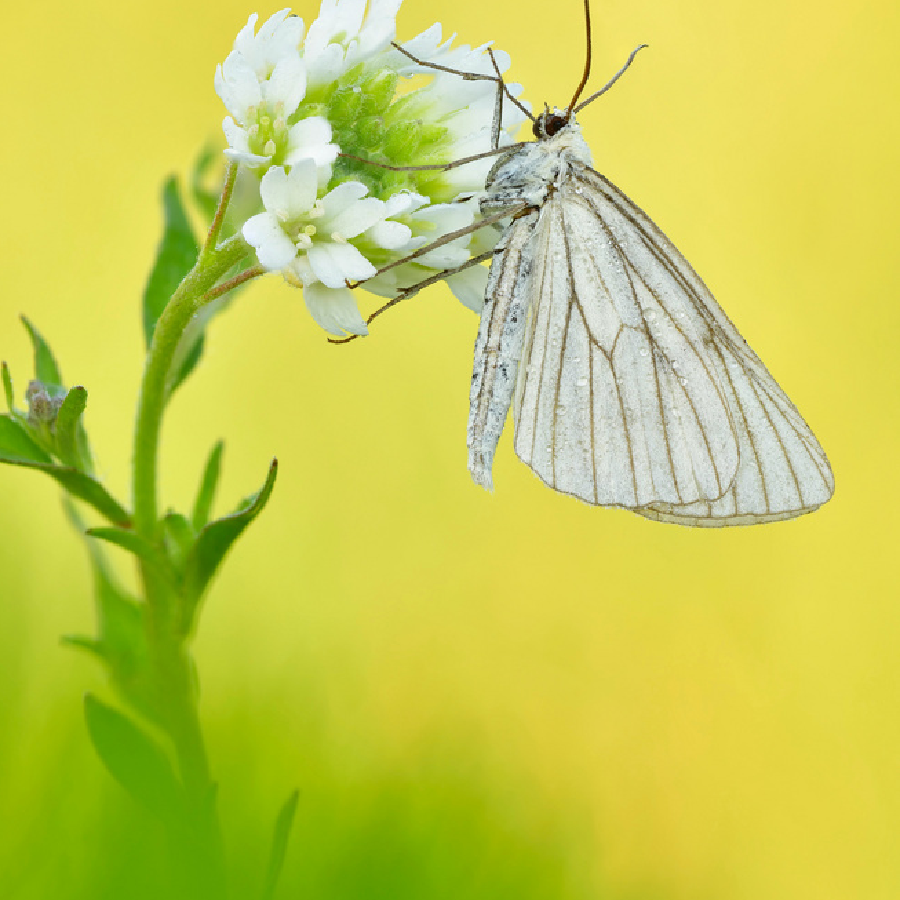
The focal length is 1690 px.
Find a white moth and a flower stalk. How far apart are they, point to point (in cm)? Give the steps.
White moth: at (625, 360), depth ≈ 9.1 cm
Flower stalk: at (150, 528), depth ≈ 8.3 cm
Offset in the image plane ≈ 2.6 cm
Depth offset = 9.1 - 8.3 = 0.8 cm
Straight-line distance = sqrt(offset in the image plane^2 + depth offset^2) = sqrt(2.6^2 + 0.8^2) = 2.7 cm
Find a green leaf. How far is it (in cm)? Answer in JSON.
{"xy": [18, 452], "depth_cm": 8.1}
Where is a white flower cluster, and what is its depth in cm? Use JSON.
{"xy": [359, 146], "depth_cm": 8.5}
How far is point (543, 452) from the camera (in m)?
0.088
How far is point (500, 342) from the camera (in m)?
0.089
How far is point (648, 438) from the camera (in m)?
0.089
